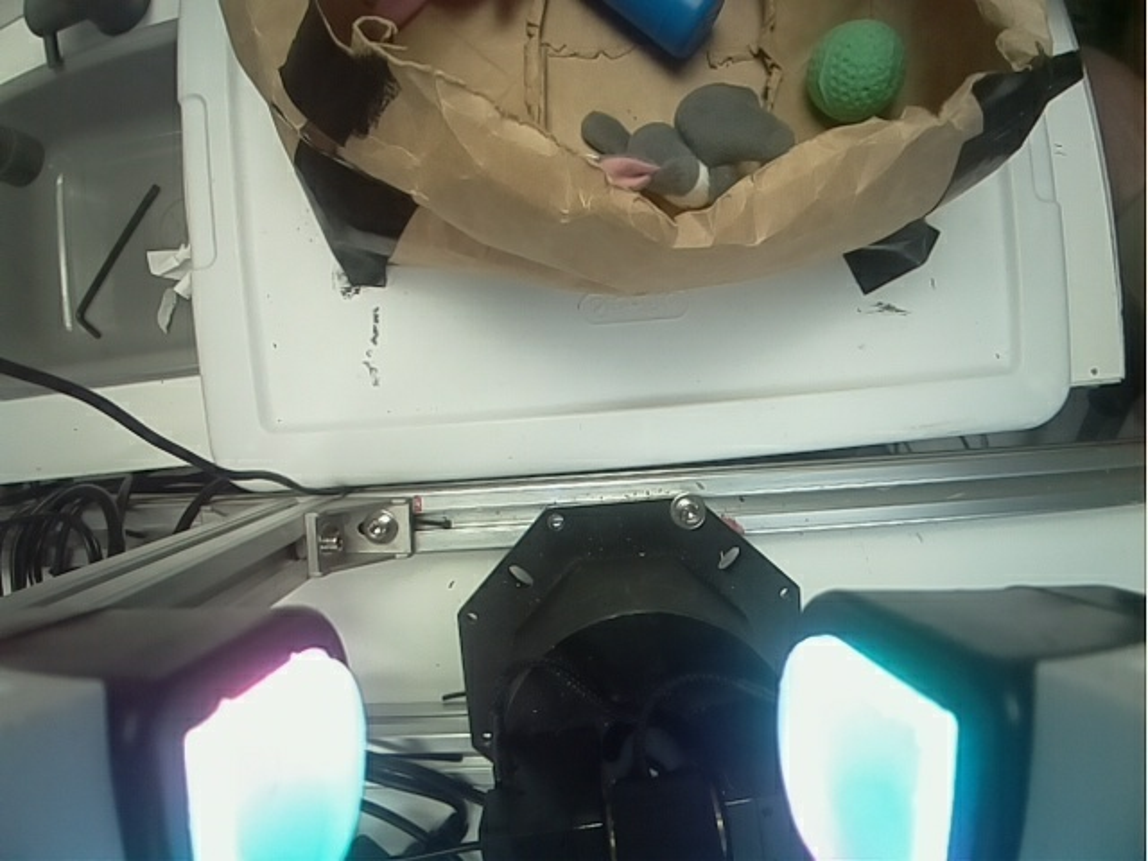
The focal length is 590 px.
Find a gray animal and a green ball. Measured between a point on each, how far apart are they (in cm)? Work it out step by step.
Gray animal: pixel (684, 162), depth ~ 24.1 cm
Green ball: pixel (854, 79), depth ~ 23.3 cm
Gap in the image plane ~ 7.9 cm
Depth gap = 24.1 - 23.3 = 0.8 cm
Total distance = sqrt(gap in the image plane**2 + depth gap**2) = sqrt(7.9**2 + 0.8**2) = 7.9 cm
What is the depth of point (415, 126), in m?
0.153
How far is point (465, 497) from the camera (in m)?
0.290
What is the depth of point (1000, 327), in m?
0.267
